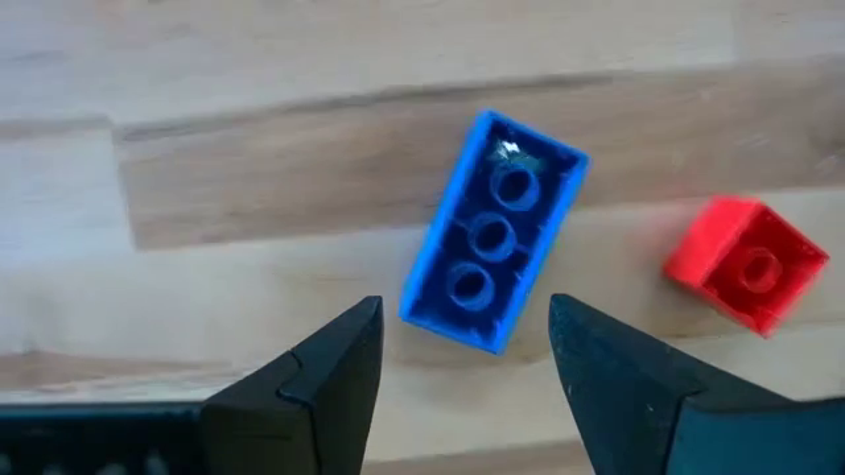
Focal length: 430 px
The correct sideways move for the gripper to avoid the small red block @ (743, 261) is to the left.
In this picture, the small red block @ (743, 261) is positioned, with respect to the long blue block @ (520, 172), to the right.
best vertical move in the frame to get away from the long blue block @ (520, 172): down
Vertical direction in the photo, the long blue block @ (520, 172) to the small red block @ (743, 261): down.
